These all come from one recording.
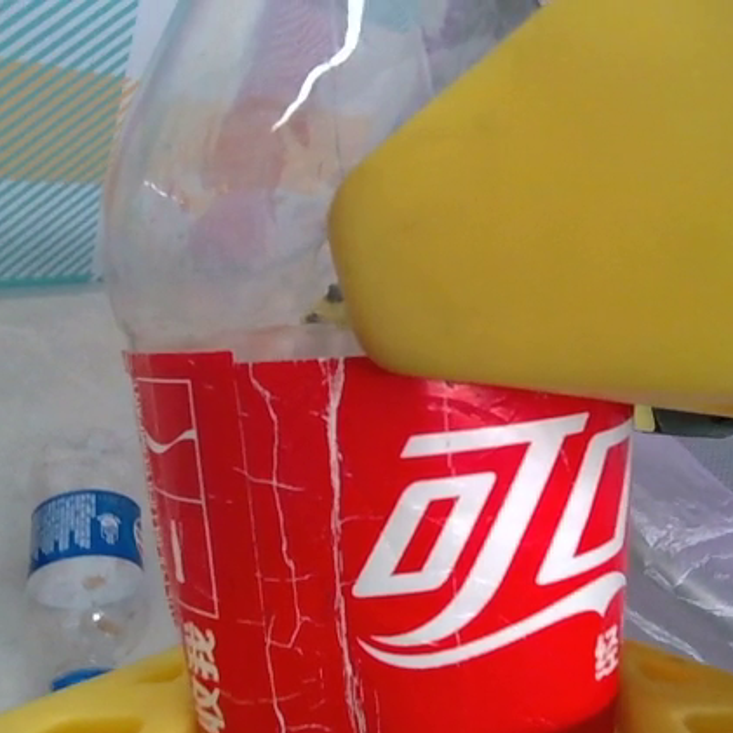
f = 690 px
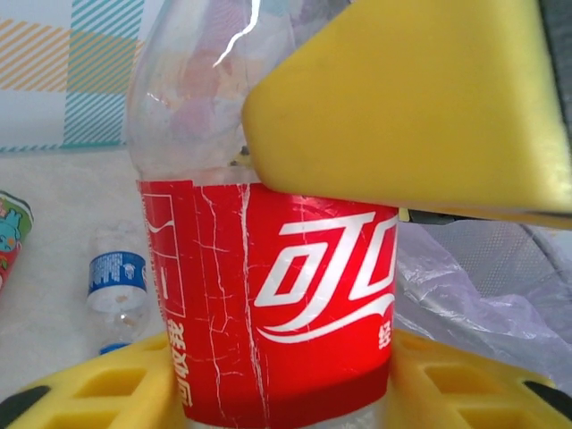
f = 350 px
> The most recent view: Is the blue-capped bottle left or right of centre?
left
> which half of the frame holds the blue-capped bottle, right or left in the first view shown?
left
